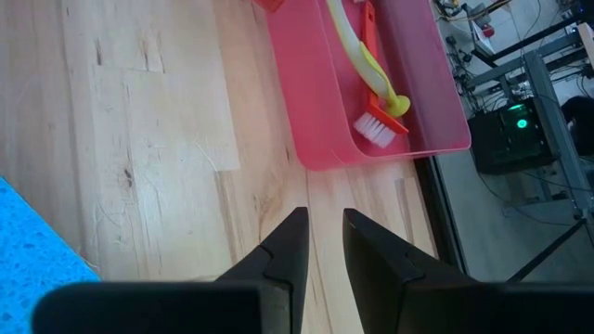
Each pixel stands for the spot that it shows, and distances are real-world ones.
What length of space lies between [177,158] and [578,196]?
9.612ft

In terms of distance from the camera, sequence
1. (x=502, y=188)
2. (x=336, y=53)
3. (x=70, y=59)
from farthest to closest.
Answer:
(x=502, y=188), (x=336, y=53), (x=70, y=59)

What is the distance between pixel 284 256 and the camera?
2.72 inches

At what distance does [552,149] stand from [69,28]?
271.9cm

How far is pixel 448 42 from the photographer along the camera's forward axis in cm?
272.4

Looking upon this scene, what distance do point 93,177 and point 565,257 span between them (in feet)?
12.969

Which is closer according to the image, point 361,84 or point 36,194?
point 36,194

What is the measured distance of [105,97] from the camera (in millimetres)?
178

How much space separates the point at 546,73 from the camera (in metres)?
2.180

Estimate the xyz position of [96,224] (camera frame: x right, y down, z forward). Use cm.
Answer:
(-10.8, 3.0, 16.1)

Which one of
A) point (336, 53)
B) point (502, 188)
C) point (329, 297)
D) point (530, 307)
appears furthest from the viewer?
point (502, 188)

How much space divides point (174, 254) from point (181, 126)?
82mm

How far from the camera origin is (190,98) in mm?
211

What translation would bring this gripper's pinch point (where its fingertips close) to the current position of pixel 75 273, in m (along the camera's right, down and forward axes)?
(-0.114, 0.031, 0.031)

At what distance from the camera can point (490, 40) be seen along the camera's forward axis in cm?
303.9

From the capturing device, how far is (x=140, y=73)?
0.637ft

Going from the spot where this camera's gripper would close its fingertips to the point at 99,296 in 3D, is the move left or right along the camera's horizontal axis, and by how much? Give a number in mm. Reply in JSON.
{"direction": "left", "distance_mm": 34}

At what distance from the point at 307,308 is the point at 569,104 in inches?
115.62

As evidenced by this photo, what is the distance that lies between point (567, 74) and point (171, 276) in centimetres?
318.4

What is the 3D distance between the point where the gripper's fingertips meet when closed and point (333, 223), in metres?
0.161

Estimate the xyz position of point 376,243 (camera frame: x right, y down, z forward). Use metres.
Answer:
(0.020, 0.019, 0.076)

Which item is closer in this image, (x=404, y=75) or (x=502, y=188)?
(x=404, y=75)

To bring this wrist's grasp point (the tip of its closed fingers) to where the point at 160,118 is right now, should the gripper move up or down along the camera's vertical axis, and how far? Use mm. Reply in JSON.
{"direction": "up", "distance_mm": 50}

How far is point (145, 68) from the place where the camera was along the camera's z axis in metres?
0.197

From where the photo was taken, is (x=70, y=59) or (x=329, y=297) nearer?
(x=70, y=59)

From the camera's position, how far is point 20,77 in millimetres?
158

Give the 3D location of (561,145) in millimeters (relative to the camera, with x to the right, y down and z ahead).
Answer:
(1853, -158, 2108)
